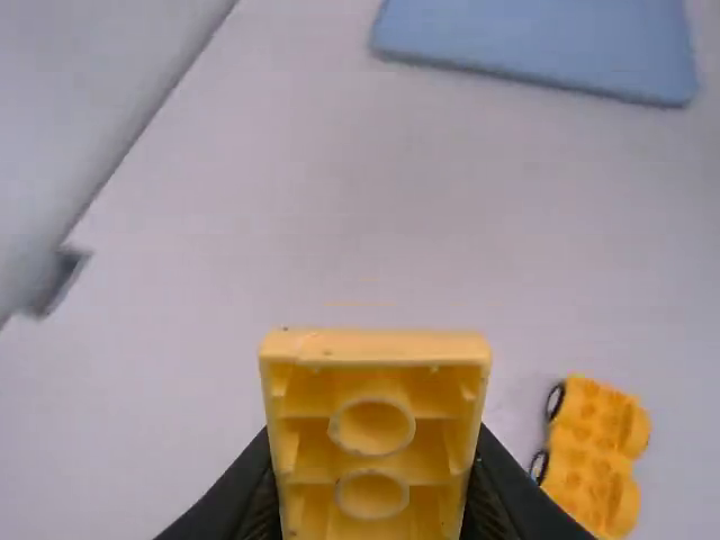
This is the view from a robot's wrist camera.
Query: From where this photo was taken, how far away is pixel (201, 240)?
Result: 15.3 inches
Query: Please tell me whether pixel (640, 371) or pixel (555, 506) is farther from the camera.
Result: pixel (640, 371)
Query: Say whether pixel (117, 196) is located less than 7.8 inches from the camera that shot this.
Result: nope
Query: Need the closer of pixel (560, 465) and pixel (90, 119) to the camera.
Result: pixel (560, 465)
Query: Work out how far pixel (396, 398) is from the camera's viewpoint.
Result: 2.5 inches
